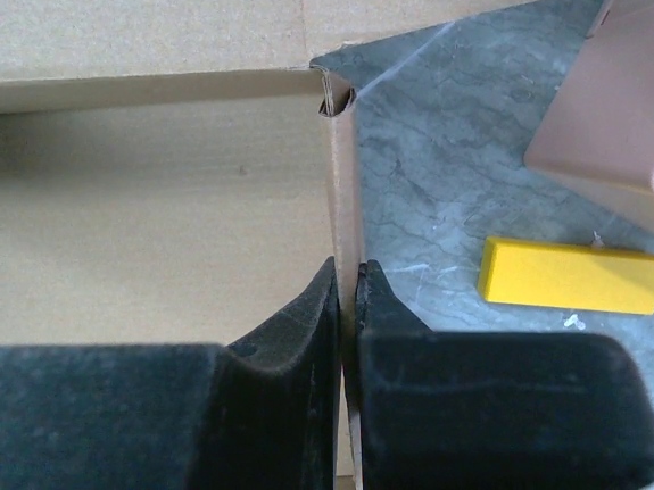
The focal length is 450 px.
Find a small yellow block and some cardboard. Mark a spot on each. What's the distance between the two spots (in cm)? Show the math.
Small yellow block: at (521, 271), depth ~ 20.6 cm
Cardboard: at (180, 194), depth ~ 17.8 cm
Offset in the image plane ~ 14.9 cm
Depth offset = 20.6 - 17.8 = 2.8 cm
Distance = sqrt(offset in the image plane**2 + depth offset**2) = sqrt(14.9**2 + 2.8**2) = 15.2 cm
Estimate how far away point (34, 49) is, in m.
0.12
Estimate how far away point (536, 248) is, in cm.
20.6
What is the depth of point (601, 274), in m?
0.21
